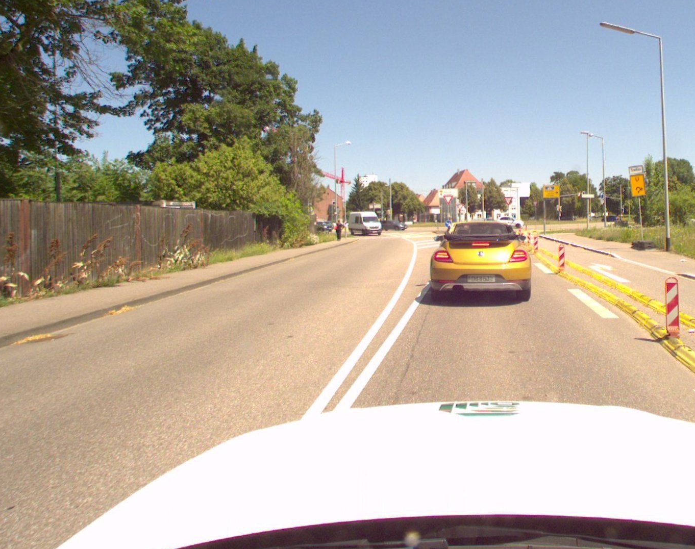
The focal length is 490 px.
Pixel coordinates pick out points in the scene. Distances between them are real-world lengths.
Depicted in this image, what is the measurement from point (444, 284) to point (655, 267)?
28.7 feet

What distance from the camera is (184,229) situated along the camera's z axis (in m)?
18.2

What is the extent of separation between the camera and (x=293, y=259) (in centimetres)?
2263

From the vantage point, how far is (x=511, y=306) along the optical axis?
788cm

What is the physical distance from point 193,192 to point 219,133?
5972 millimetres

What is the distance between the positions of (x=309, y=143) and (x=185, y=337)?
3914 centimetres

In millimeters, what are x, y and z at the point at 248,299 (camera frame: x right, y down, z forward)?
(-1881, 461, 11182)

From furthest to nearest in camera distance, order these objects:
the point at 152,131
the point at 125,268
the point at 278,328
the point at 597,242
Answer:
the point at 152,131, the point at 597,242, the point at 125,268, the point at 278,328

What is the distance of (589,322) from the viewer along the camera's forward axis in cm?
647

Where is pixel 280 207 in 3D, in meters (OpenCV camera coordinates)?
(-3.43, -3.75, 29.22)

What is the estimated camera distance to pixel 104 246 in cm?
1340

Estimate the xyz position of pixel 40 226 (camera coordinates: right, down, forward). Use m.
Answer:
(-6.41, -1.14, 12.79)

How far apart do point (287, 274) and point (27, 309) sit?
22.4 ft

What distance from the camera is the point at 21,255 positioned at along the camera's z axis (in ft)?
40.6

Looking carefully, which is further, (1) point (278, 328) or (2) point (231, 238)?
(2) point (231, 238)

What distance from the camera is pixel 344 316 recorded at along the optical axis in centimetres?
821

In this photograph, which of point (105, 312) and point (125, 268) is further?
point (125, 268)

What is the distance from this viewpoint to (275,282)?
14132mm

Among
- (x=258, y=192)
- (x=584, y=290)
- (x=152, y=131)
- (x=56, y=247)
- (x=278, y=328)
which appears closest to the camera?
(x=278, y=328)

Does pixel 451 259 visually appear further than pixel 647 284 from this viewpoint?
No

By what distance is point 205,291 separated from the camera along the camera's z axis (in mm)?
13181

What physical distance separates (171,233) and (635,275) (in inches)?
574

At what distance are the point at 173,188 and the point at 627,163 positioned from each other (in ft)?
82.1
